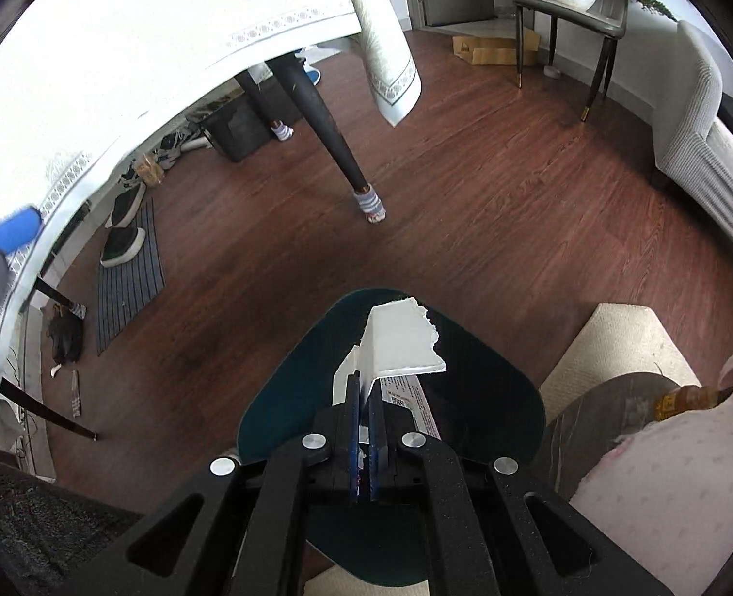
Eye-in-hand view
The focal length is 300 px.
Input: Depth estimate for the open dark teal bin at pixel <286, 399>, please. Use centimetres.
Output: 26.1 centimetres
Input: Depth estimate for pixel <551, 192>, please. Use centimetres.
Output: 61.7 centimetres
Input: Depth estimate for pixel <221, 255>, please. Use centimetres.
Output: 71.8 centimetres
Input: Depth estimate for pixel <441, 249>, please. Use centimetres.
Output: 60.3 centimetres
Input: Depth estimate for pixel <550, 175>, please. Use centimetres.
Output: 64.0 centimetres
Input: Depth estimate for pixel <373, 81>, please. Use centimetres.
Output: 32.2 centimetres
